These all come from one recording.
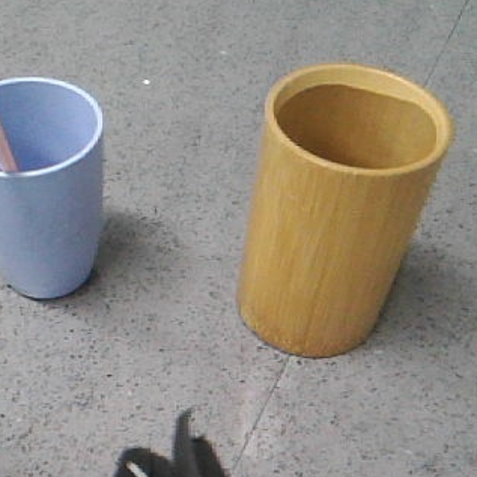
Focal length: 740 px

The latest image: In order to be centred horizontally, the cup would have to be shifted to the right.
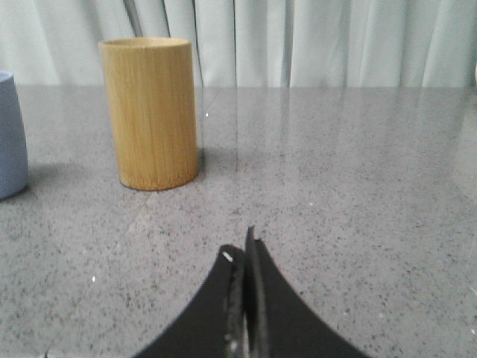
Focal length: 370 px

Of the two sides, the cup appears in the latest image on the left.
